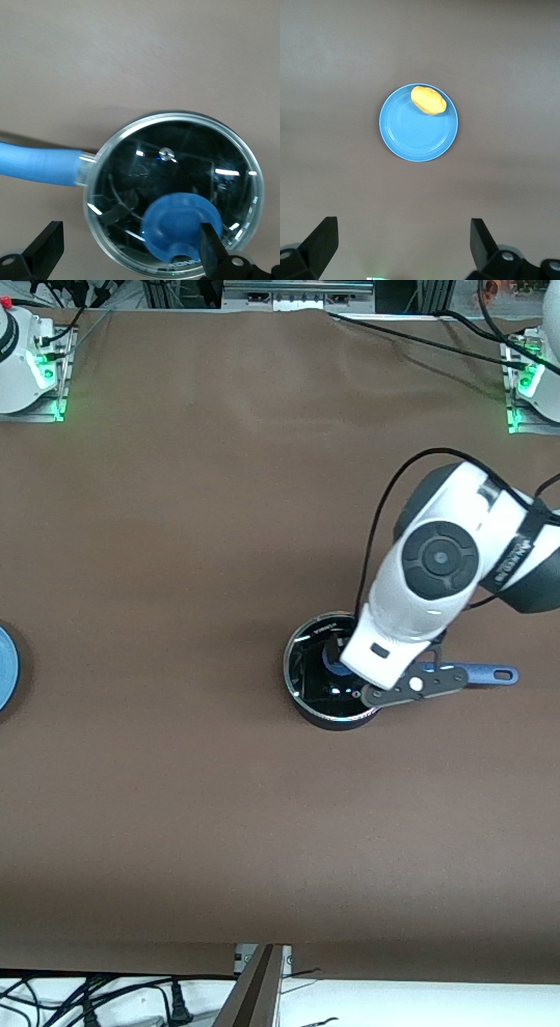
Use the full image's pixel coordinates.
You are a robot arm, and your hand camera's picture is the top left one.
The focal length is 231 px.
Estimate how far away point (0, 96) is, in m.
0.28
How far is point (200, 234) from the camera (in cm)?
14.3
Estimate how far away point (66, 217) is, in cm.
31.5
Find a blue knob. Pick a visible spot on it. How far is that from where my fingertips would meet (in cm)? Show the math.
Where the fingertips would meet: at (131, 226), depth: about 16.4 cm
Blue knob: at (175, 223), depth: about 17.7 cm
Ahead = object depth - fingertip depth = 17.7 - 16.4 = 1.3 cm
Right of the fingertips: about 3.3 cm
Down from the fingertips: about 0.2 cm
Distance = sqrt(ahead^2 + right^2 + down^2) = sqrt(1.3^2 + 3.3^2 + 0.2^2) = 3.6 cm
